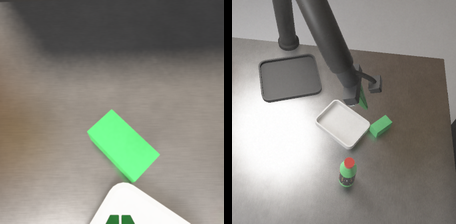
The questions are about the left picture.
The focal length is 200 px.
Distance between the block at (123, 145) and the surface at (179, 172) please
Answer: Approx. 82 mm
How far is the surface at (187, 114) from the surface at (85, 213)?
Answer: Approx. 176 mm
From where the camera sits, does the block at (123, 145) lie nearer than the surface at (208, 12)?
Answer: Yes
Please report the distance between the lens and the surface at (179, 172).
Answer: Approx. 233 mm
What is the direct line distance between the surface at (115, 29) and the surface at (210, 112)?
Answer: Approx. 194 mm
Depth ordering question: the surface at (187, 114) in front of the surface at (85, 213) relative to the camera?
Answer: No
